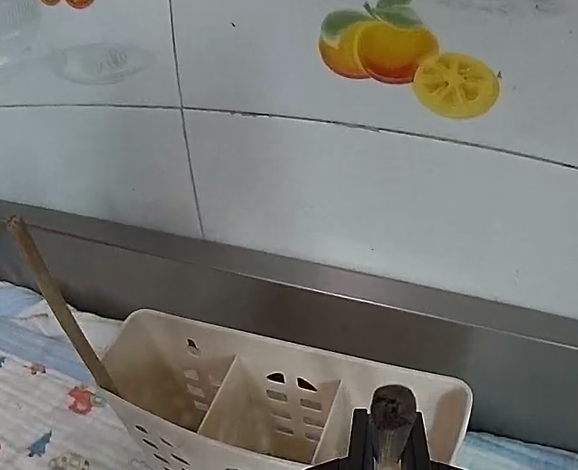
The image puts the spot at pixel column 503, row 149 at a depth of 26.1 centimetres.
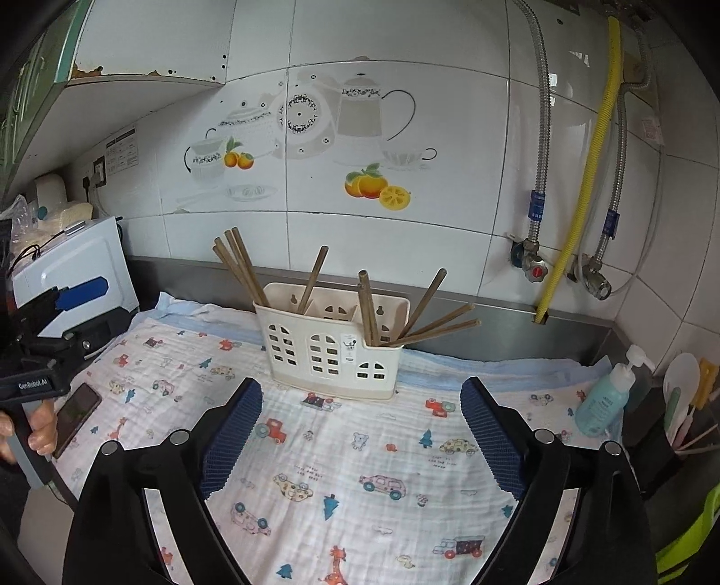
The image puts the spot at pixel column 482, row 187 at a depth of 34.8 centimetres.
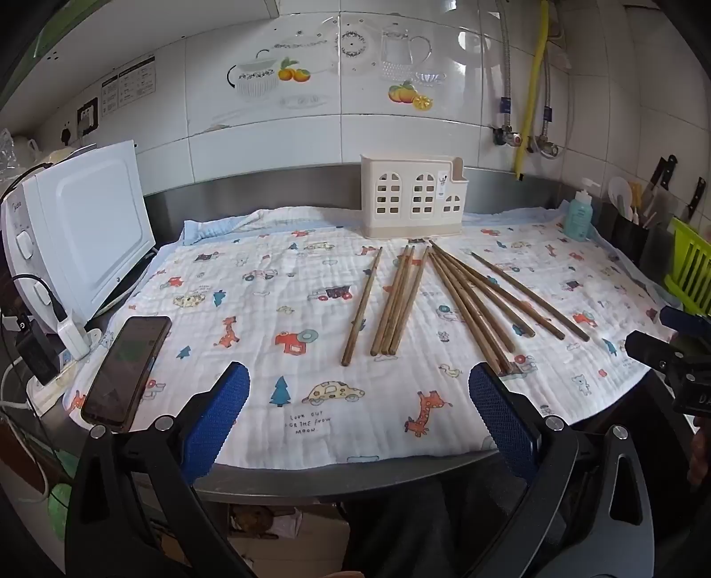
The image puts the spot at pixel column 134, row 333 at a depth of 25.1 centimetres.
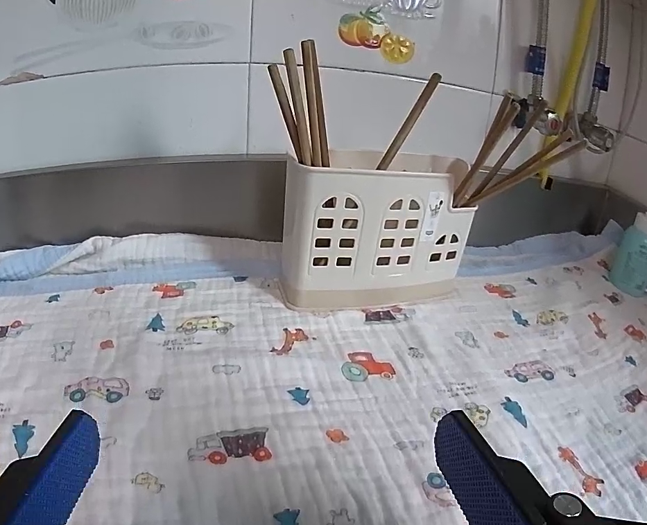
The image puts the spot at pixel column 437, row 372 at a depth of 34.6 centimetres.
